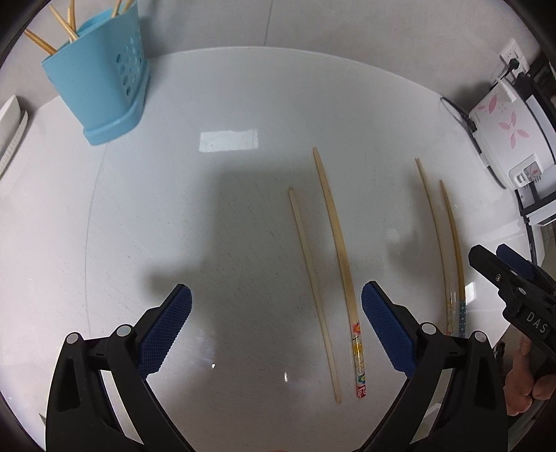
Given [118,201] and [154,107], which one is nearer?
[118,201]

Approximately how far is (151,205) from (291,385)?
18.8cm

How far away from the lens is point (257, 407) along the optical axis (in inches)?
4.93

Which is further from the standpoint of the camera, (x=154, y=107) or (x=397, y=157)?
(x=397, y=157)

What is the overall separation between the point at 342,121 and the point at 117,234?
0.264 metres

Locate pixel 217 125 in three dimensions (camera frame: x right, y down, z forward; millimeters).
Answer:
(-59, -105, 195)

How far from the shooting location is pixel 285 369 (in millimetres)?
139

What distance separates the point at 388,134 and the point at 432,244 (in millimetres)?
150

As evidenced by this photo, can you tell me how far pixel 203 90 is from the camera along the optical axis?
0.209m

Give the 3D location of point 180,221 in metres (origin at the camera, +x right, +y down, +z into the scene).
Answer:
(-0.076, -0.005, 0.161)

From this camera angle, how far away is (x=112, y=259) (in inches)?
5.58

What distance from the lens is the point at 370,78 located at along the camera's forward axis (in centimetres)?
27.8

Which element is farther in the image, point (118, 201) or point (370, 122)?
point (370, 122)

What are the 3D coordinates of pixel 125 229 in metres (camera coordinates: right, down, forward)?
(-0.128, 0.001, 0.151)

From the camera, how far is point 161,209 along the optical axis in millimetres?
161

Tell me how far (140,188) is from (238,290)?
126 millimetres

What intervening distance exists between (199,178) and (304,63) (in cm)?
25.5

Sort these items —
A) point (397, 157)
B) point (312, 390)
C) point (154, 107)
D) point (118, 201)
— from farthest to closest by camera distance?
point (397, 157)
point (154, 107)
point (118, 201)
point (312, 390)

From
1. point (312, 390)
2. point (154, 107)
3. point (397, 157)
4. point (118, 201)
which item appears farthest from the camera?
point (397, 157)

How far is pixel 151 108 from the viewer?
0.630 feet

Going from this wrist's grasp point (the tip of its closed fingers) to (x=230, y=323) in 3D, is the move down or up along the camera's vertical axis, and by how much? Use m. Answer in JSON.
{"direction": "down", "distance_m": 0.036}

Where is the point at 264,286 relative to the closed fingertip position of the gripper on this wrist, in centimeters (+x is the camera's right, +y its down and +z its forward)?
(-0.8, 0.9, 2.6)

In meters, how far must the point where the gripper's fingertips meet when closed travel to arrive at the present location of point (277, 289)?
0.029

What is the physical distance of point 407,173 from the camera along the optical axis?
21.8 centimetres

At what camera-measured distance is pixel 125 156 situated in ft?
0.558

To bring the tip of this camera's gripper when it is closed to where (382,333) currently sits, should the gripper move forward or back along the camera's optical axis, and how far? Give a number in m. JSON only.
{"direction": "back", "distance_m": 0.050}

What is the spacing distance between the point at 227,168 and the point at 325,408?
0.229 metres
